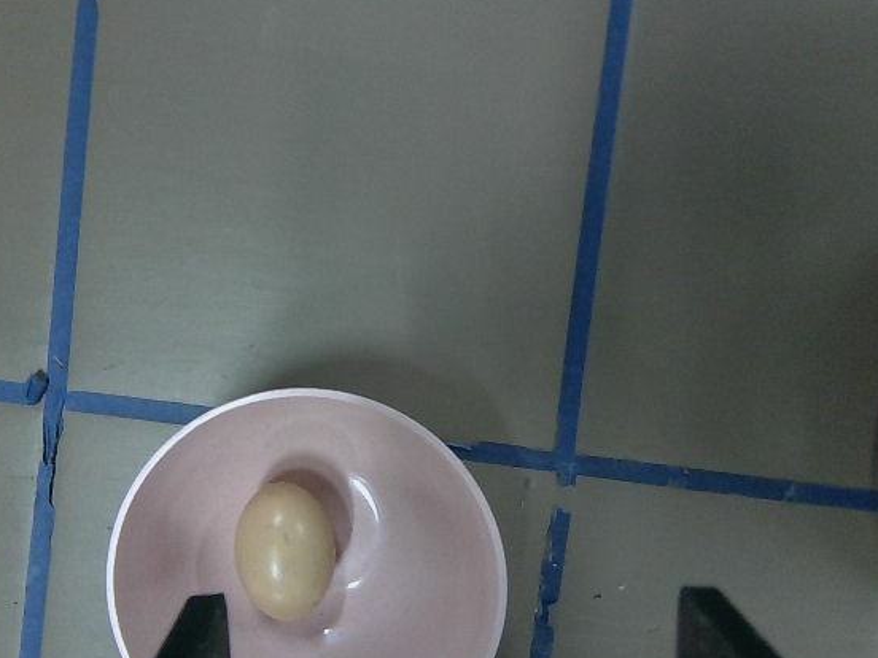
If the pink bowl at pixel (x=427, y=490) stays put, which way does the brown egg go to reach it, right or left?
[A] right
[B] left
[A]
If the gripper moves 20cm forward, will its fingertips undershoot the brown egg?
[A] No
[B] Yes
[A]
